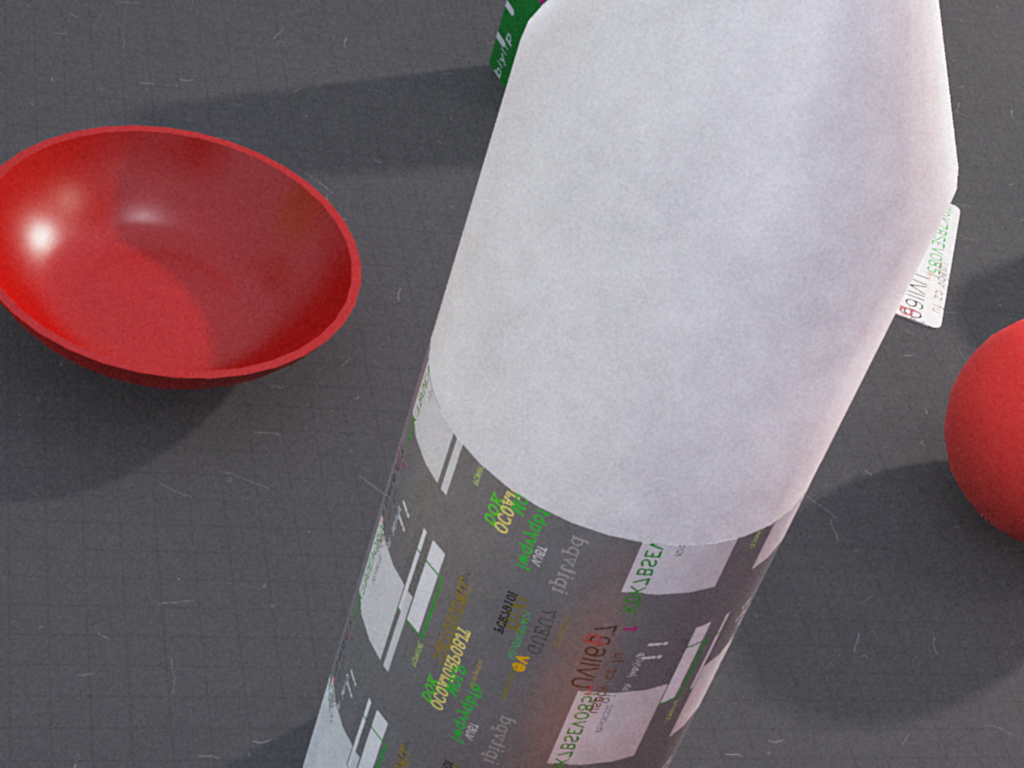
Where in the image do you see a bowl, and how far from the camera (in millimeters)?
(171, 256), 660 millimeters

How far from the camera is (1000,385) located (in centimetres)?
63.4

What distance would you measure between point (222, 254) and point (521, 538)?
28.9 cm

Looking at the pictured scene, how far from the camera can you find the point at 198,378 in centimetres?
58.5

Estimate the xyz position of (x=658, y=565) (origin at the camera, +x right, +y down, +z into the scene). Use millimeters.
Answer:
(30, 37, 404)

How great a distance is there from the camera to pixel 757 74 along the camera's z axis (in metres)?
0.341

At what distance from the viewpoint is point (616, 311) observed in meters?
0.364

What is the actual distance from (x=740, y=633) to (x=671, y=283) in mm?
269

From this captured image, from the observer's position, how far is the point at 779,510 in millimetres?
410

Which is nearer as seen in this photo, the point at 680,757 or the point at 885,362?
the point at 680,757

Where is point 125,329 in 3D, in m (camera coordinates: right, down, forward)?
(-0.123, -0.017, 0.629)

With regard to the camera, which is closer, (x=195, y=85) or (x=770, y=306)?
(x=770, y=306)

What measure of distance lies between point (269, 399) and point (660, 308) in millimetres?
288

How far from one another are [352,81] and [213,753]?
0.326 meters

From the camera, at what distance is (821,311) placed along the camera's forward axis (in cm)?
36.2

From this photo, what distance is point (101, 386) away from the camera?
0.613m

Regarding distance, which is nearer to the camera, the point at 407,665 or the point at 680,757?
the point at 407,665

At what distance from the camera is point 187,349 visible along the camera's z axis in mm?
629
